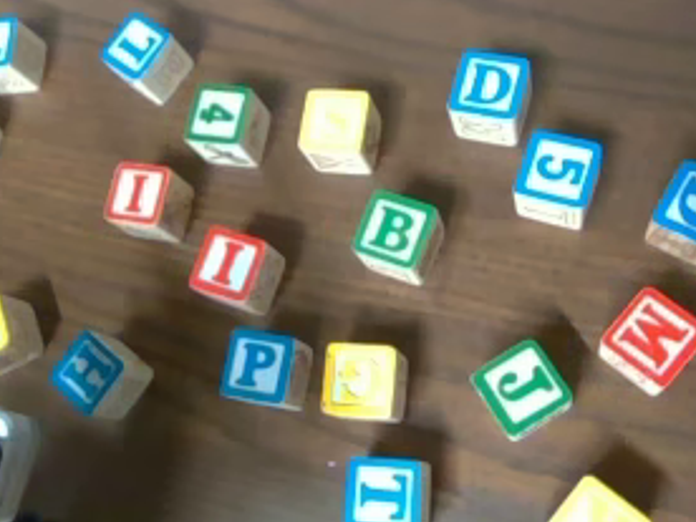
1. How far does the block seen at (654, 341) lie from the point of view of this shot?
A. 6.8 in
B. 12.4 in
B
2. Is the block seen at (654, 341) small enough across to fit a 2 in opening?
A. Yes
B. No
A
